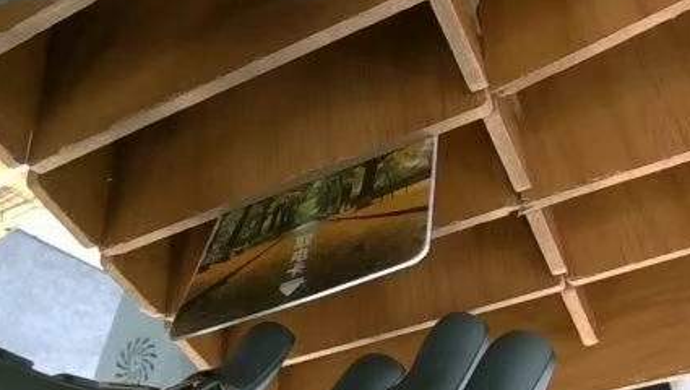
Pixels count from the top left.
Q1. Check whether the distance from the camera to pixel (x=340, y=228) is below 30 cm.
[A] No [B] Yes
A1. B

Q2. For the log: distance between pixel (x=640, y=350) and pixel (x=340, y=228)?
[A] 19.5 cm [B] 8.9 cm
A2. B

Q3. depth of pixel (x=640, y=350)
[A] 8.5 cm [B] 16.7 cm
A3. B

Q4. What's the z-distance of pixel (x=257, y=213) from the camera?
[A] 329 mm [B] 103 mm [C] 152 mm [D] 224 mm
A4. C

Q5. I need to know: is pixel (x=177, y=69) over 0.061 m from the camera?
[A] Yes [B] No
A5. A

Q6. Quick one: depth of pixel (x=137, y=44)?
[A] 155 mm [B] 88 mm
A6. A

